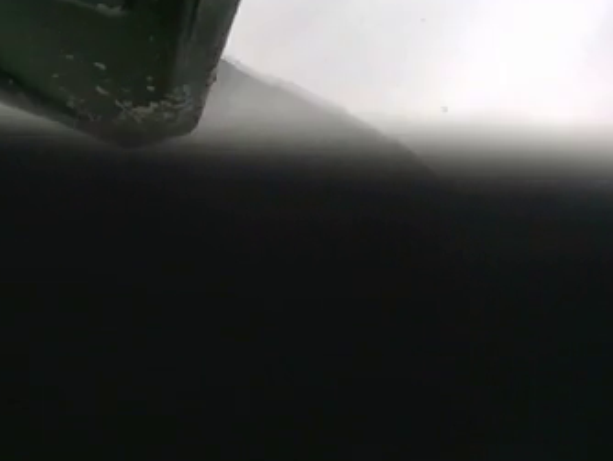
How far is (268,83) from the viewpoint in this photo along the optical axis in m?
0.324

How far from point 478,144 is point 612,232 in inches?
3.16

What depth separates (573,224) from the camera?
357mm

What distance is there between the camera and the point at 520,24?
34.9 cm

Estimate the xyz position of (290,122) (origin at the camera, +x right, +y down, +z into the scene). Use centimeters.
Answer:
(-0.8, -4.9, 32.7)

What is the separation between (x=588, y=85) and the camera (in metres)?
0.357

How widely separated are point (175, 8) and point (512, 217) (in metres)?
0.305

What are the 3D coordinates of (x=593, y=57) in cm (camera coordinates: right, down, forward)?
(13.6, -8.2, 35.7)

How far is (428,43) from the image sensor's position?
0.340 metres

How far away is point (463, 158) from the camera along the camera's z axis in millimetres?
345

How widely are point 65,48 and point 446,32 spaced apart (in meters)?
0.293

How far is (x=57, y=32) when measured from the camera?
68 millimetres

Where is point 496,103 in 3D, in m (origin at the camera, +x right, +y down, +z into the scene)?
(0.088, -0.059, 0.348)

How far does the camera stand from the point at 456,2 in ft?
1.121

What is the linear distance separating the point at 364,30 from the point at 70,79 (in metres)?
0.268

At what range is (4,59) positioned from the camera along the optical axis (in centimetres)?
7.5

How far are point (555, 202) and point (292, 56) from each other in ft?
0.470
